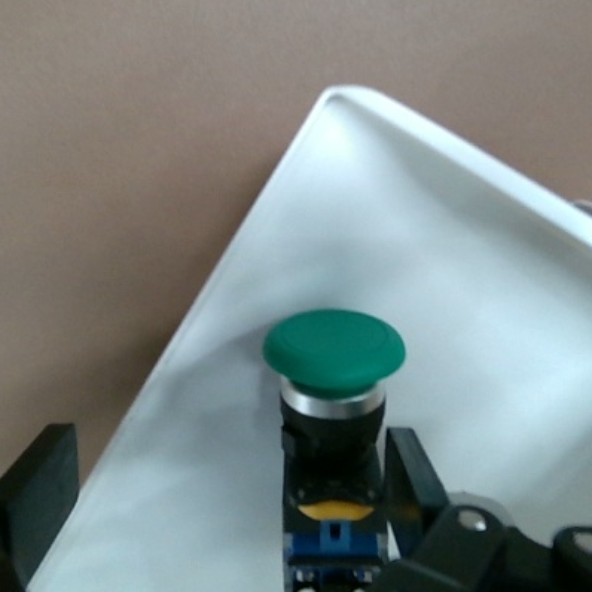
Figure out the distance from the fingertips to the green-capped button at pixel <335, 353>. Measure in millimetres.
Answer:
39 millimetres
